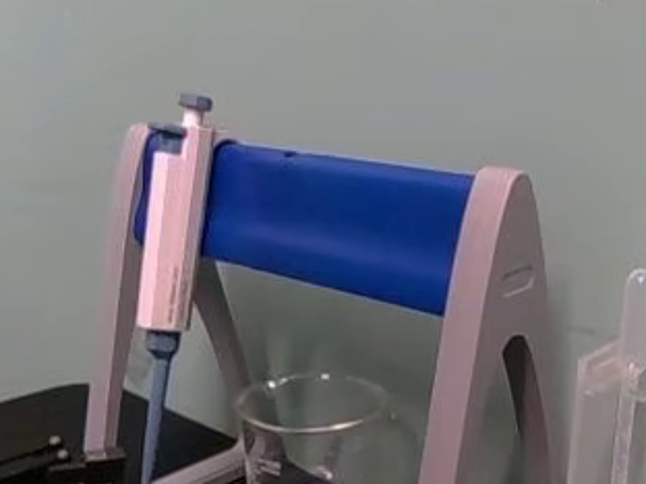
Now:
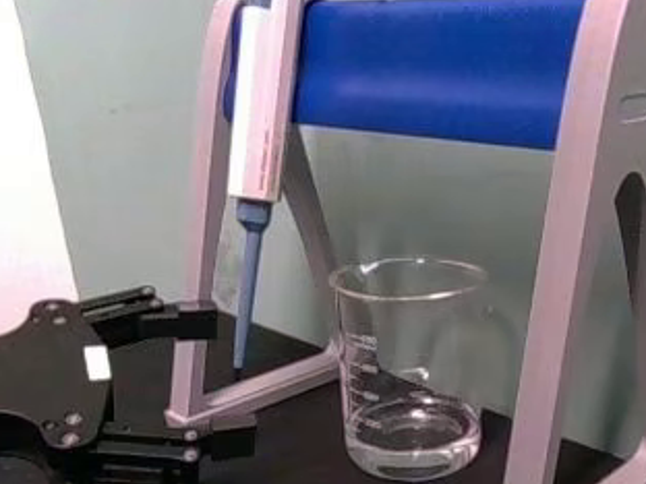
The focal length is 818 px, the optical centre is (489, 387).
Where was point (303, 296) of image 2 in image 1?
[212, 385]
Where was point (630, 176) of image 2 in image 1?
[514, 338]
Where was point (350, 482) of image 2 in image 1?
out of view
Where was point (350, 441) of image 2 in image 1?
out of view
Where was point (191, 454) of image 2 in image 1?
out of view
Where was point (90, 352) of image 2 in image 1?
out of view
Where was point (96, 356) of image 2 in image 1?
out of view
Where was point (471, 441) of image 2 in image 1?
out of view
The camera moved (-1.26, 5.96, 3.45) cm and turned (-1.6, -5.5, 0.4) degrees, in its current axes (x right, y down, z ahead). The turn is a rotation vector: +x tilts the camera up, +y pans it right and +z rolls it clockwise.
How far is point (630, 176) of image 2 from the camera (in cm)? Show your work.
Match in image 1: (514, 338)
Lens distortion: small
Corrected for the turn = (514, 338) rotated by (1.6, 5.5, -0.4) degrees = (593, 314)
Parallax in y = 314 - 176 = 138 px
Pixels from centre = 314 - 387 = -73 px
Depth = (focal length * move down - pixels from centre * move ahead) / parallax = (818 * 5.96 - (-73) * 3.45) / 138 = (4875.28 - (-251.85)) / 138 = 5127.13 / 138 = 37.2 cm
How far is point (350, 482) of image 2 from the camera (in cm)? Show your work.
Match in image 1: out of view, so can't triangulate
Depth: about 48.8 cm
